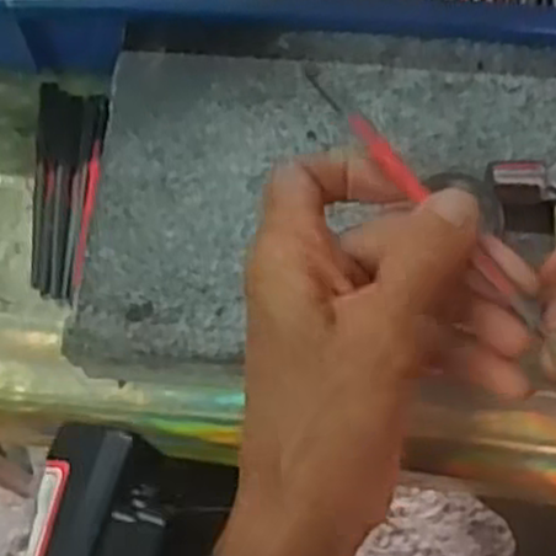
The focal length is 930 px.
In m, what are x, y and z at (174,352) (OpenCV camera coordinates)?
(-0.041, 0.030, 0.361)

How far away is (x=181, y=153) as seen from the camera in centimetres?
38.7

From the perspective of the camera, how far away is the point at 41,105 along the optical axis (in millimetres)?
451

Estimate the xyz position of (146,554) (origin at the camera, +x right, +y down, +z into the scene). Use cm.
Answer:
(-3.4, 7.1, 23.2)

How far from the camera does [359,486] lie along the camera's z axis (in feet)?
0.789

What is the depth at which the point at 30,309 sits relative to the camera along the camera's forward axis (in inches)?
16.56

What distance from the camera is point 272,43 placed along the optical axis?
0.404 m

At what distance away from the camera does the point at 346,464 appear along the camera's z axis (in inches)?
9.27

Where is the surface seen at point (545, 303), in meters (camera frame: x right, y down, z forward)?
(0.078, 0.008, 0.275)

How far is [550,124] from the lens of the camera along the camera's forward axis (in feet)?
1.303

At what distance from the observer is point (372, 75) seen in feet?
1.315

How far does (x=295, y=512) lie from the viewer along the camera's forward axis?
235 mm

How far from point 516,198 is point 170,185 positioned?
0.140 meters

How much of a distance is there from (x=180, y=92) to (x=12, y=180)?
3.95 inches

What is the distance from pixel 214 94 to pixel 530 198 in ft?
0.449
